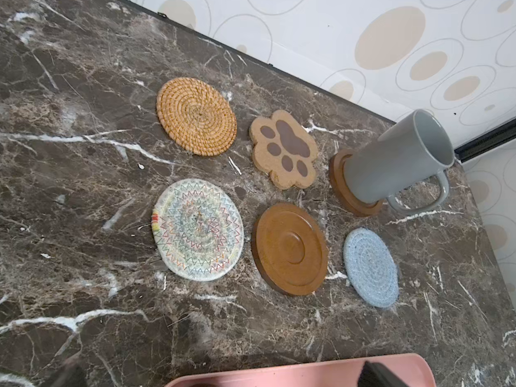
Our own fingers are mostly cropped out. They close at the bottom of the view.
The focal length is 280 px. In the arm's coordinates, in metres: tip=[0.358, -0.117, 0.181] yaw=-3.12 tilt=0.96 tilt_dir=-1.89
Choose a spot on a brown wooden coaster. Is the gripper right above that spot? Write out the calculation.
Brown wooden coaster: at (288, 241)
Spot straight below the gripper: (134, 366)
Error right in the image ≈ 0.170 m
Error up in the image ≈ 0.127 m
Image right, in the arm's axes = (cos(yaw), sin(yaw)) = (cos(-3.12), sin(-3.12)) = (-1.000, -0.022)
Image up, in the arm's axes = (-sin(yaw), cos(yaw)) = (0.022, -1.000)
Move = error right × image right + error up × image up = 0.170 × (-1.000, -0.022) + 0.127 × (0.022, -1.000) = (-0.167, -0.131) m
Target = tip + move = (0.358, -0.117) + (-0.167, -0.131) = (0.191, -0.248) m
Distance to move = √((-0.167)² + (-0.131)²) = 0.212 m
Lined up (within 0.02 m)? 0.212 ≥ 0.02, so no
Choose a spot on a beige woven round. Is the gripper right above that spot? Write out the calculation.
Beige woven round: at (195, 112)
Spot straight below the gripper: (134, 366)
Error right in the image ≈ 0.040 m
Error up in the image ≈ 0.265 m
Image right, in the arm's axes = (cos(yaw), sin(yaw)) = (cos(-3.12), sin(-3.12)) = (-1.000, -0.022)
Image up, in the arm's axes = (-sin(yaw), cos(yaw)) = (0.022, -1.000)
Move = error right × image right + error up × image up = 0.040 × (-1.000, -0.022) + 0.265 × (0.022, -1.000) = (-0.034, -0.266) m
Target = tip + move = (0.358, -0.117) + (-0.034, -0.266) = (0.324, -0.383) m
Distance to move = √((-0.034)² + (-0.266)²) = 0.268 m
Lined up (within 0.02 m)? 0.268 ≥ 0.02, so no
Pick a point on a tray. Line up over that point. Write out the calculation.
Tray: at (316, 379)
Spot straight below the gripper: (134, 366)
Error right in the image ≈ 0.196 m
Error up in the image ≈ -0.016 m
Image right, in the arm's axes = (cos(yaw), sin(yaw)) = (cos(-3.12), sin(-3.12)) = (-1.000, -0.022)
Image up, in the arm's axes = (-sin(yaw), cos(yaw)) = (0.022, -1.000)
Move = error right × image right + error up × image up = 0.196 × (-1.000, -0.022) + (-0.016) × (0.022, -1.000) = (-0.196, 0.012) m
Target = tip + move = (0.358, -0.117) + (-0.196, 0.012) = (0.162, -0.105) m
Distance to move = √((-0.196)² + 0.012²) = 0.196 m
Already lined up (within 0.02 m)? 0.196 ≥ 0.02, so no
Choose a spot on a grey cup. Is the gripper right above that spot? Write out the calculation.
Grey cup: at (412, 154)
Spot straight below the gripper: (134, 366)
Error right in the image ≈ 0.291 m
Error up in the image ≈ 0.219 m
Image right, in the arm's axes = (cos(yaw), sin(yaw)) = (cos(-3.12), sin(-3.12)) = (-1.000, -0.022)
Image up, in the arm's axes = (-sin(yaw), cos(yaw)) = (0.022, -1.000)
Move = error right × image right + error up × image up = 0.291 × (-1.000, -0.022) + 0.219 × (0.022, -1.000) = (-0.286, -0.225) m
Target = tip + move = (0.358, -0.117) + (-0.286, -0.225) = (0.072, -0.342) m
Distance to move = √((-0.286)² + (-0.225)²) = 0.364 m
Lined up (within 0.02 m)? 0.364 ≥ 0.02, so no
